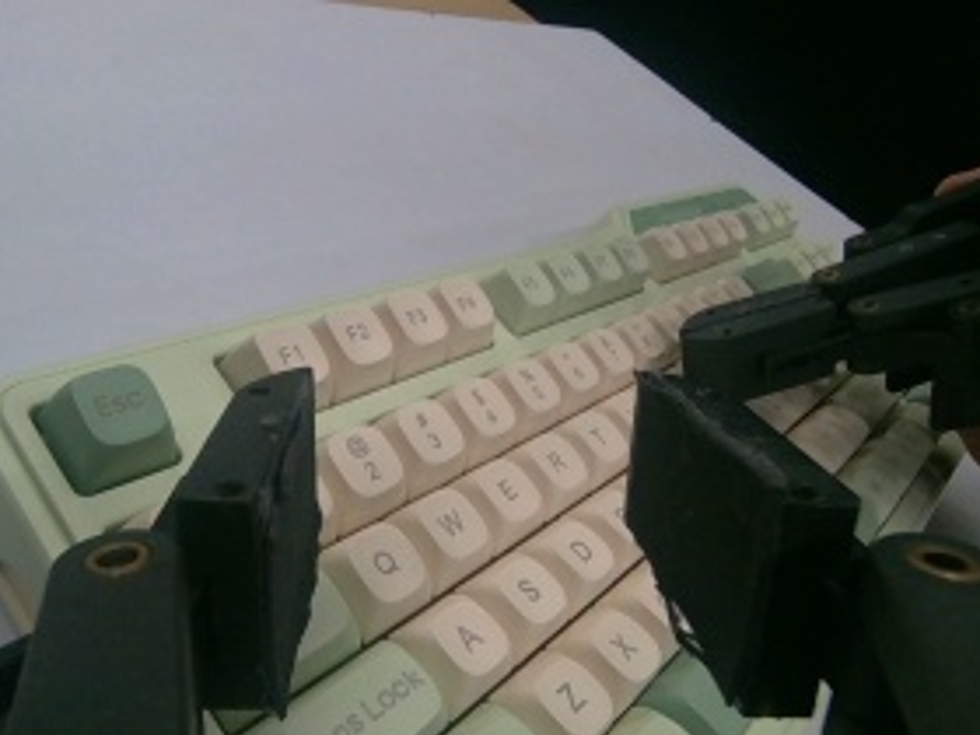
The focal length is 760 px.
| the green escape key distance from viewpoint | 12.5 cm |
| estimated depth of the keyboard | 12.8 cm |
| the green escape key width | 1.9 cm |
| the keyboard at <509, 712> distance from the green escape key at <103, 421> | 8.3 cm |
